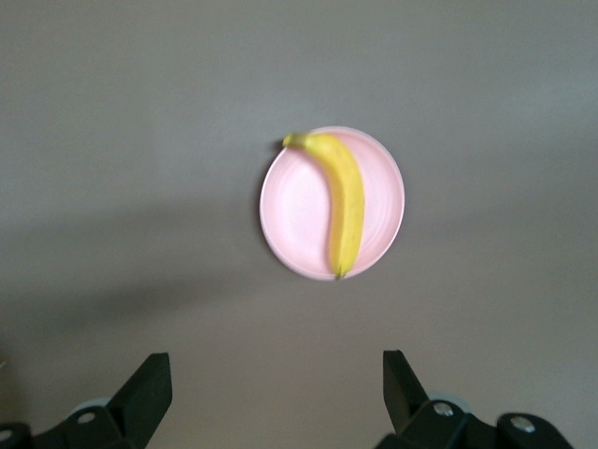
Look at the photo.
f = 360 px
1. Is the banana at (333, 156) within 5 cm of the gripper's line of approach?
no
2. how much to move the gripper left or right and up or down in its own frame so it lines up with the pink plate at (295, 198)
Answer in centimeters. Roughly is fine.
right by 1; up by 6
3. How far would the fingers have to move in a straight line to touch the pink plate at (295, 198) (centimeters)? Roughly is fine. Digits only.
33
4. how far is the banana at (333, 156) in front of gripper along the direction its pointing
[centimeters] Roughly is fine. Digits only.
29
